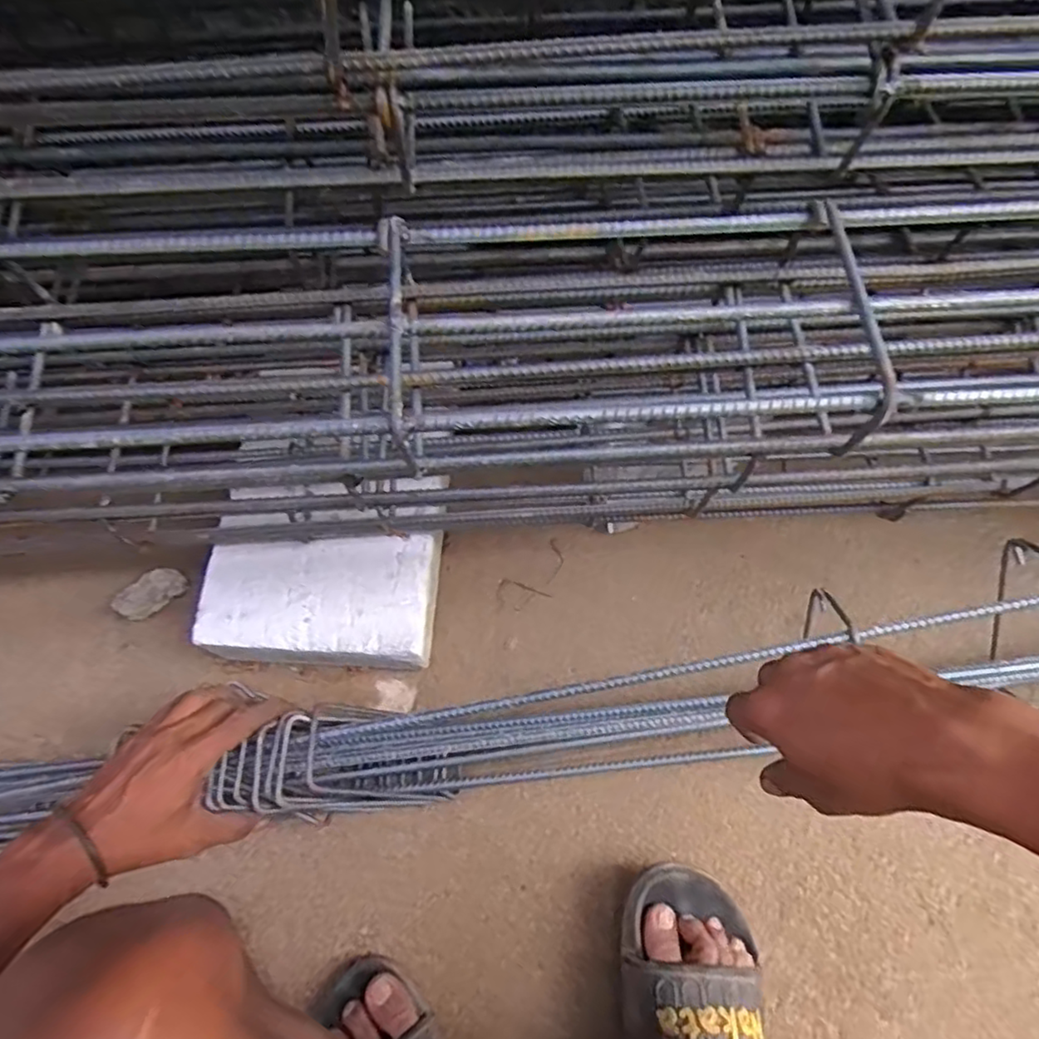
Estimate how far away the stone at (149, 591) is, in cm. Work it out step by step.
Endpoints: (119, 616), (180, 572)
True size ≈ 7.5 cm
Apparent size = √((180 - 119)² + (616 - 572)²) = 75 px
Focal length ≈ 640 px
Depth = focal length · true size / apparent size = 640 · 7.5 / 75 = 64.0 cm
